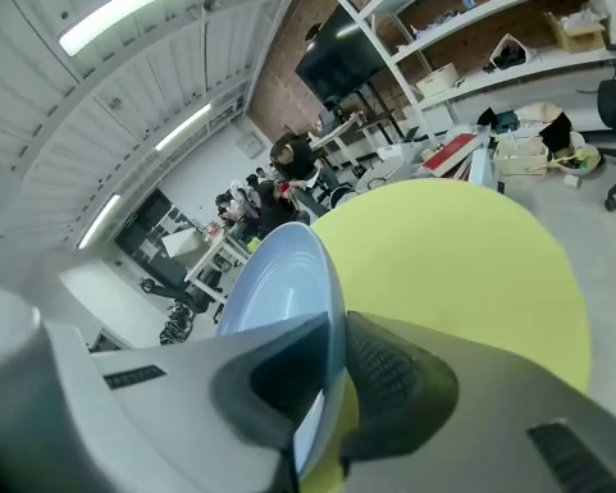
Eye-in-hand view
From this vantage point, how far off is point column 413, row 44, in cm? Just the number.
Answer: 73.7
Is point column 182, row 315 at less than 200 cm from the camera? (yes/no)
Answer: No
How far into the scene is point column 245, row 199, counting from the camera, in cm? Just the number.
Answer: 325.1
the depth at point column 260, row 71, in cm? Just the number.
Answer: 276.2
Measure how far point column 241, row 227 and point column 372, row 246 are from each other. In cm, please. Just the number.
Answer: 330.4
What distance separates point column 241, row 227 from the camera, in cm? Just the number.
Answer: 333.8
